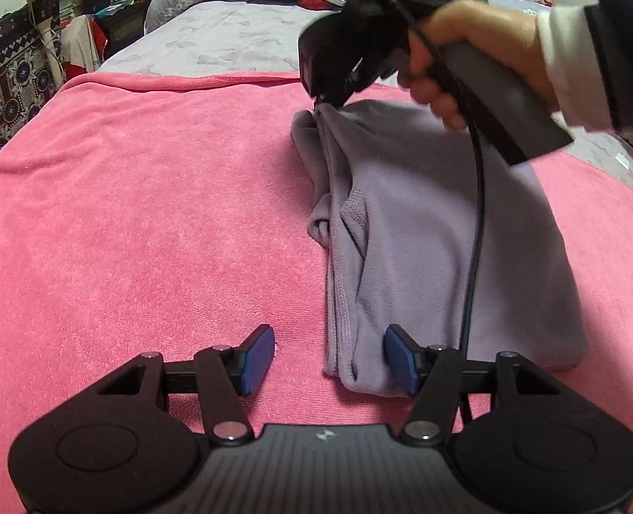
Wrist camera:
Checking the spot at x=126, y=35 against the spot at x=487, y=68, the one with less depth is the spot at x=487, y=68.
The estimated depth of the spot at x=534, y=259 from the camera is 17 centimetres.
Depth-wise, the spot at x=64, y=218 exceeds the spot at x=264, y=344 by 5 centimetres.
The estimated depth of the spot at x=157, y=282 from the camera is 16 centimetres.
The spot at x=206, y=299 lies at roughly 16 centimetres from the camera.
